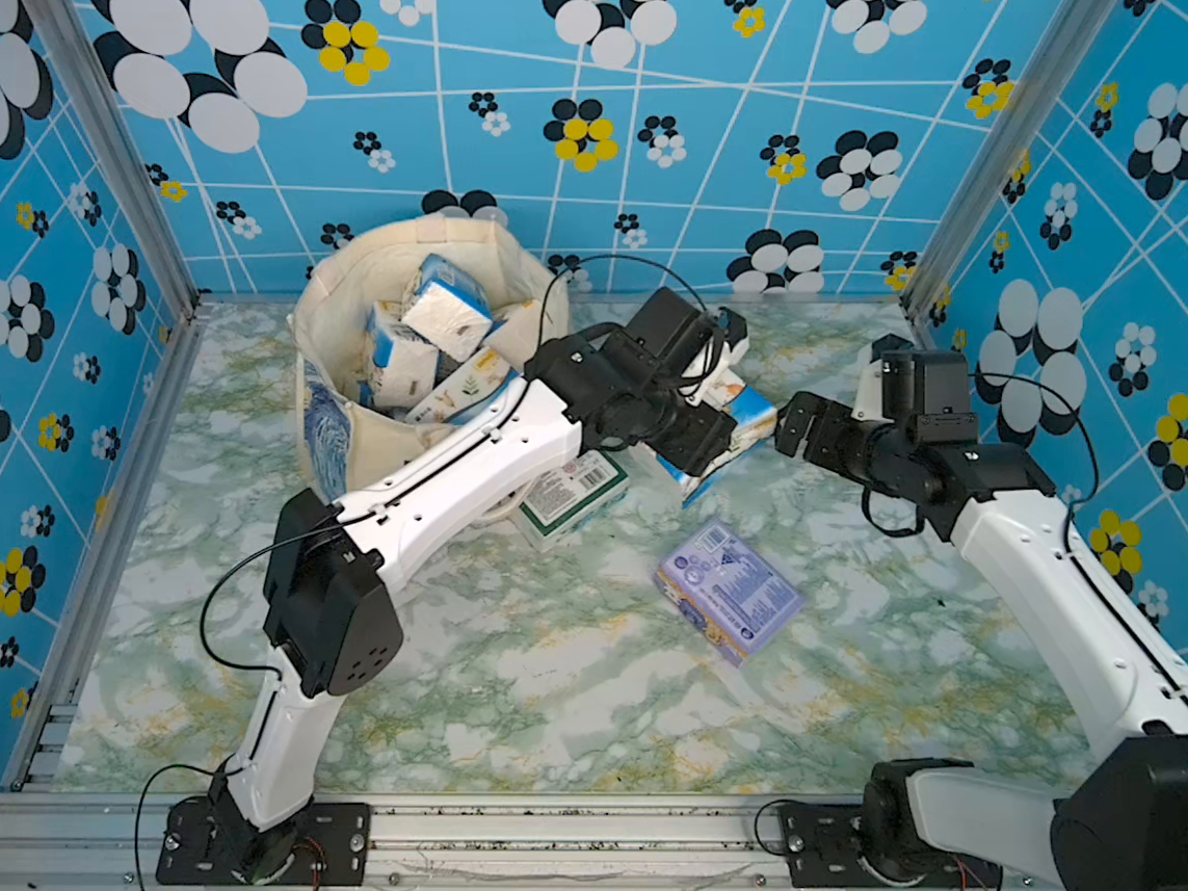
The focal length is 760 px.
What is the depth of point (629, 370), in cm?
59.9
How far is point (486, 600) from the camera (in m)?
0.917
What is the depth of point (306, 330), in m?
0.835
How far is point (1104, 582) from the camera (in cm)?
48.7
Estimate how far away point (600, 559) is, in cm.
94.9
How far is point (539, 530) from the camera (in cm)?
91.8
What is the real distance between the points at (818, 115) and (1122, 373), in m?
0.466
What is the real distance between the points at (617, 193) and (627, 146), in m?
0.079
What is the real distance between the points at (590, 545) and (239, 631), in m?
0.433
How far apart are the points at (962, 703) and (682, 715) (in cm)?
30.8
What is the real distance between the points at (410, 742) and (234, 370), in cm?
59.8
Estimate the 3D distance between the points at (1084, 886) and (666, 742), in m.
0.423
